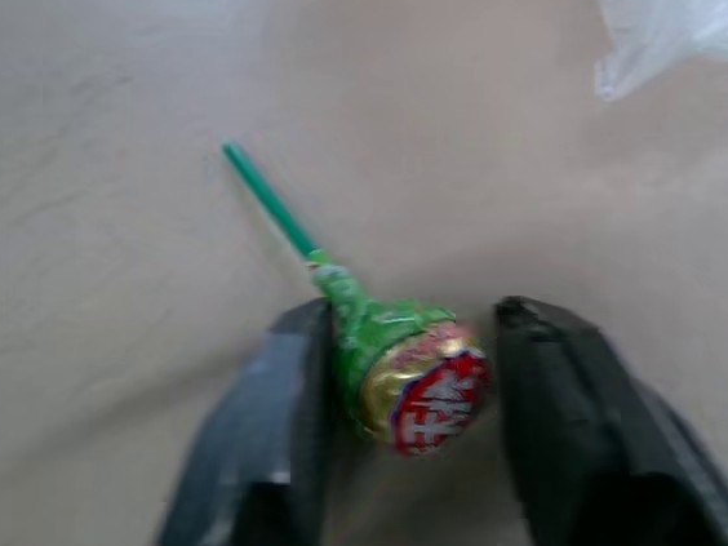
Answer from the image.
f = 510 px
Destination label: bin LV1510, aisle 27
Query: Tell me the distance between the camera and the green lollipop located at (405,378).
Result: The green lollipop located at (405,378) sits about 8.0cm away.
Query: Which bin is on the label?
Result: The bin on the label is LV1510.
Query: If I drew a straight line from pixel (0,328) to the green lollipop located at (405,378), how long would it be?
Result: They're about 7.9cm apart.
Query: What distance is pixel (318,311) from the camera at?
Result: Around 8.8cm.
Query: camera to pixel (156,278) distance pls
Result: It's 10.4cm away.
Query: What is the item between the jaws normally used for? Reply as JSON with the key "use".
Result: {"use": "eating as a sweet"}
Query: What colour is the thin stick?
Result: The stick is green.
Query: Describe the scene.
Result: A wrapped lollipop with a green stick lies on a plain, pale surface between two dark gripper jaws. Its wrapper is green and gold with a red patch bearing white lettering. Part of something whitish and translucent shows at the top right.
